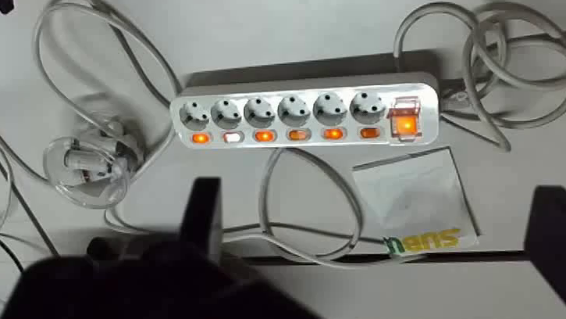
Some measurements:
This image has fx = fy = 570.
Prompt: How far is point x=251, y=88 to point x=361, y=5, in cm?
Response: roughly 15.3 centimeters

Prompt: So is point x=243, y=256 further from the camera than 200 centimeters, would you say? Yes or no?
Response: no

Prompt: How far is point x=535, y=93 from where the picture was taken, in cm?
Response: roughly 62.9 centimeters

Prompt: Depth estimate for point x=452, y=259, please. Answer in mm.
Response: roughly 809 millimeters

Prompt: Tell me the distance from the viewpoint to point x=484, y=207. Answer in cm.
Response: roughly 74.3 centimeters

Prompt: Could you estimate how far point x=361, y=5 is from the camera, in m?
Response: roughly 0.605 meters

